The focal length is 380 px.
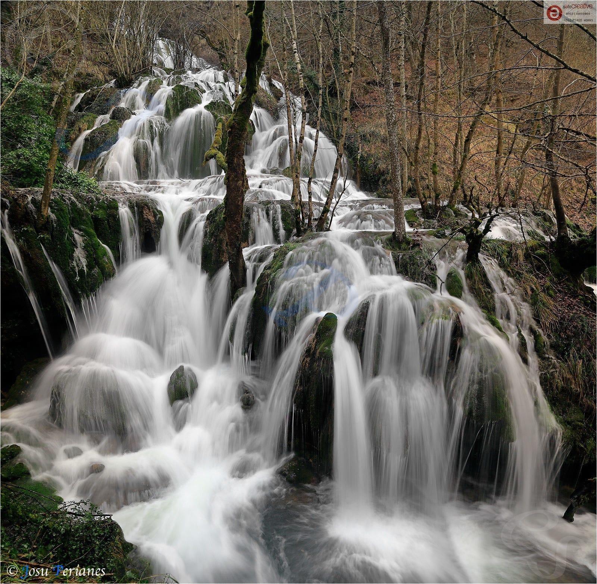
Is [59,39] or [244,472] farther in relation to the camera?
[59,39]

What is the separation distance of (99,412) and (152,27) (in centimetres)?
2139

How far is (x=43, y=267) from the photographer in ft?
21.1

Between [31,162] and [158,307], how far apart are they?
371cm

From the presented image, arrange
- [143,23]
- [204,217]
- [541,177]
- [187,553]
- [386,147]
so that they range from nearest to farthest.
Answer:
1. [187,553]
2. [204,217]
3. [541,177]
4. [386,147]
5. [143,23]

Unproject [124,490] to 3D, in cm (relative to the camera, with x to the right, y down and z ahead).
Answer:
(-225, 258, 496)

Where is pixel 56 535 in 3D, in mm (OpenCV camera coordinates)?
(-2157, 2170, 3410)

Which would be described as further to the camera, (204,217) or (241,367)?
(204,217)

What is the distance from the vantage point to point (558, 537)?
4.55 meters

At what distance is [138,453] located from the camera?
5.59 metres

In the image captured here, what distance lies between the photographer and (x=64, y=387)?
5898 mm

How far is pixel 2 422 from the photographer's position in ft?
18.3

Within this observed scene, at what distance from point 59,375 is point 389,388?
5.17 metres

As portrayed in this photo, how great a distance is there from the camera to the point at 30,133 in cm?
825

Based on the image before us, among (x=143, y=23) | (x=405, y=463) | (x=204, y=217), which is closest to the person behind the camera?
(x=405, y=463)

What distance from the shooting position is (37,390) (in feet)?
20.6

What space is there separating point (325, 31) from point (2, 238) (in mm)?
13601

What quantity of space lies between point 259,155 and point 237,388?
11.1m

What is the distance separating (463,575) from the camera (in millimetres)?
4148

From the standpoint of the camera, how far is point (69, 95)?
6.13 m

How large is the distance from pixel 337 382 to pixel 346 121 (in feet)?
17.5

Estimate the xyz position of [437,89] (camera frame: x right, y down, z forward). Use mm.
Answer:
(2486, -3621, 6844)

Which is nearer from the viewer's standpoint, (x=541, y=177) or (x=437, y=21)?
(x=437, y=21)
